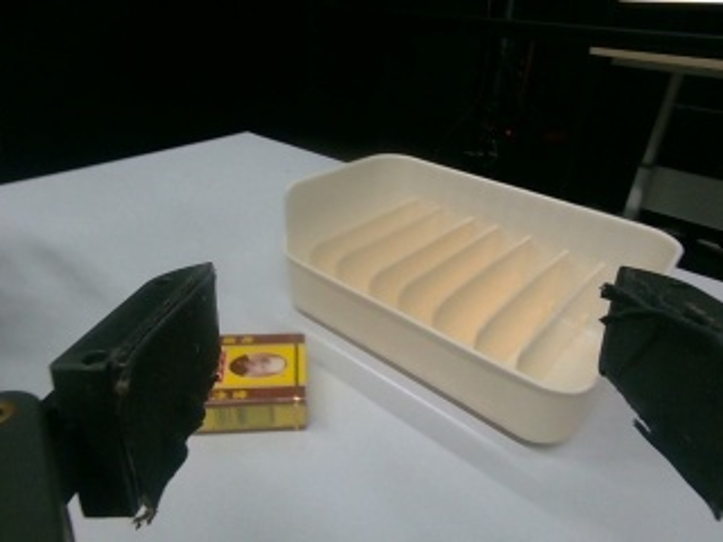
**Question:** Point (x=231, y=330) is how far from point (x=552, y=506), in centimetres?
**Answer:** 22.9

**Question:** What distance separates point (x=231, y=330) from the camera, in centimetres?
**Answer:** 35.0

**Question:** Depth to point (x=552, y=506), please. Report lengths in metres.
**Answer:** 0.242

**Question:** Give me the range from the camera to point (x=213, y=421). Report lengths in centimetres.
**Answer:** 26.3

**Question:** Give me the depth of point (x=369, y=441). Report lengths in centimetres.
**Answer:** 27.2

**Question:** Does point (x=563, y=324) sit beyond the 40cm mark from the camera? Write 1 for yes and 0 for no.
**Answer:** 0

